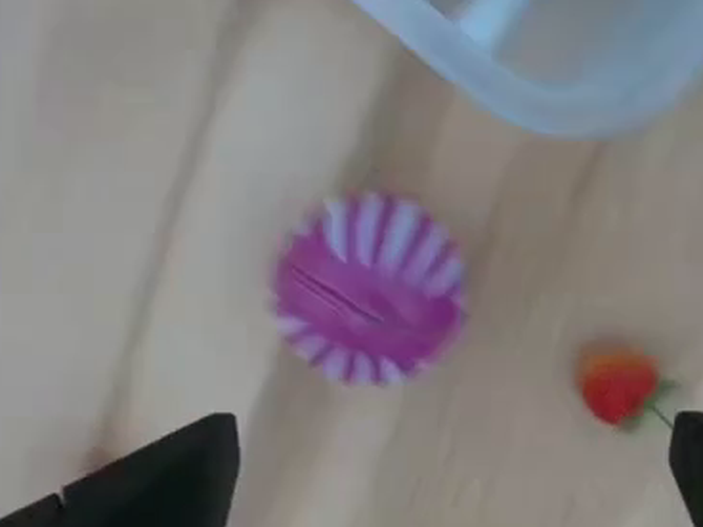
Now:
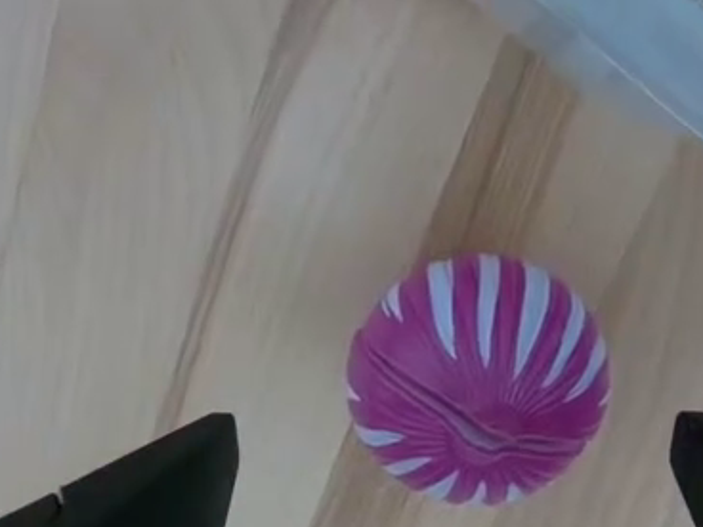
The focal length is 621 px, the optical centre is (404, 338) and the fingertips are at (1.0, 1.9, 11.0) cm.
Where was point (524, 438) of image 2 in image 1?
[397, 324]
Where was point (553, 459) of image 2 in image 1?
[421, 342]
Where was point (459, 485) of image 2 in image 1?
[352, 365]
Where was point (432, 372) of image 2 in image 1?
[329, 273]
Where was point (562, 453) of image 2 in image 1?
[425, 338]
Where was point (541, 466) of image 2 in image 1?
[414, 349]
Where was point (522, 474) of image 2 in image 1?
[400, 355]
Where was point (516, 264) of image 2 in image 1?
[394, 201]
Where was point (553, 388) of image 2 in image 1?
[419, 287]
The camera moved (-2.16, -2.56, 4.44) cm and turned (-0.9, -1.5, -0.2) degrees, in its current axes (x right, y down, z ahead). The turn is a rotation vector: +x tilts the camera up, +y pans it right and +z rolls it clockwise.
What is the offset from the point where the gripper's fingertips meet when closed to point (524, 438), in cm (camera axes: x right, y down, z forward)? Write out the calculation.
Match in image 1: (397, 324)
Lens distortion: small
Without the rotation = (397, 324) rotated by (0.9, 1.5, 0.2) degrees = (413, 314)
Shift in y = 314 - 438 = -124 px
Pixels from centre = 314 - 338 = -24 px
Depth = (focal length · move down - pixels from centre · move ahead) / shift = (621 · (-2.56) - (-24) · 4.44) / (-124) = (-1589.76 - (-106.56)) / (-124) = -1483.2 / (-124) = 12.0 cm
Right of the camera = (x - centre x) · depth / focal length = (524 - 404) · 12.0 / 621 = 2.3 cm
Down from the camera = (y - centre y) · depth / focal length = (438 - 338) · 12.0 / 621 = 1.9 cm
Offset = (right, down, depth) - fingertips = (2.3, 1.9, 12.0) - (1.0, 1.9, 11.0) = (1.3, 0.0, 1.0) cm
Would the fingertips close on that exact spot? maybe
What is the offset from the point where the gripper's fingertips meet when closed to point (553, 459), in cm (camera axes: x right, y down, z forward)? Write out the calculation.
Match in image 1: (421, 342)
Lens distortion: small
Without the rotation = (421, 342) rotated by (0.9, 1.5, 0.2) degrees = (437, 332)
Shift in y = 332 - 459 = -127 px
Pixels from centre = 332 - 338 = -6 px
Depth = (focal length · move down - pixels from centre · move ahead) / shift = (621 · (-2.56) - (-6) · 4.44) / (-127) = (-1589.76 - (-26.64)) / (-127) = -1563.12 / (-127) = 12.3 cm
Right of the camera = (x - centre x) · depth / focal length = (553 - 404) · 12.3 / 621 = 3.0 cm
Down from the camera = (y - centre y) · depth / focal length = (459 - 338) · 12.3 / 621 = 2.4 cm
Offset = (right, down, depth) - fingertips = (3.0, 2.4, 12.3) - (1.0, 1.9, 11.0) = (2.0, 0.5, 1.3) cm
Would the fingertips close on that exact spot? maybe
